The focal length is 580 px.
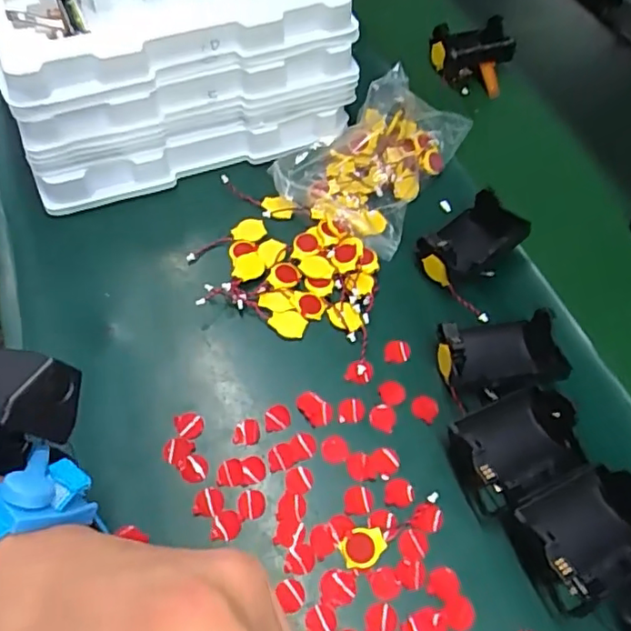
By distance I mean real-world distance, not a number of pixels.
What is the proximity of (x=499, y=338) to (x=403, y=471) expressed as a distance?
0.107 m

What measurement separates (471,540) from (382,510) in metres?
0.050

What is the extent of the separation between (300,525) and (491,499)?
4.29 inches

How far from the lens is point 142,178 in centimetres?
43.8

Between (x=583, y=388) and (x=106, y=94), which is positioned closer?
(x=583, y=388)

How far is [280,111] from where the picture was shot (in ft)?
1.460

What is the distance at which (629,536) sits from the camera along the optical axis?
1.010ft

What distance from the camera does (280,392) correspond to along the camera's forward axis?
36.2cm

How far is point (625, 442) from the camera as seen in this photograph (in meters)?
0.343

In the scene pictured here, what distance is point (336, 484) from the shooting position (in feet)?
1.090

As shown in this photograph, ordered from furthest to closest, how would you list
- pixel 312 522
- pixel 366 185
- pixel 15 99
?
1. pixel 366 185
2. pixel 15 99
3. pixel 312 522

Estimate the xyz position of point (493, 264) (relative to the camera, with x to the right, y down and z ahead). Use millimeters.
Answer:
(121, -35, 396)

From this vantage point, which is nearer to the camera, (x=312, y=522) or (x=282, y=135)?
(x=312, y=522)

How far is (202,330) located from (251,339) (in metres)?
0.033

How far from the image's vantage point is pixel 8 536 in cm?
18.5

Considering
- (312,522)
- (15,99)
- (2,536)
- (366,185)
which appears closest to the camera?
(2,536)

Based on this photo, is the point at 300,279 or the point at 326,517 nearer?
the point at 326,517

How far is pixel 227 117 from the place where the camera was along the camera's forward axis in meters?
0.437

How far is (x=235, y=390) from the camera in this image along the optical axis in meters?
0.362

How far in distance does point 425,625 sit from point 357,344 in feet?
0.543

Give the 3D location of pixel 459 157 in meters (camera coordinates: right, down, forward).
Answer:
(0.117, -0.128, 0.471)

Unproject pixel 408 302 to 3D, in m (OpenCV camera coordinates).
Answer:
(0.065, -0.009, 0.404)

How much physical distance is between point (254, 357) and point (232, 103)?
19.4 cm
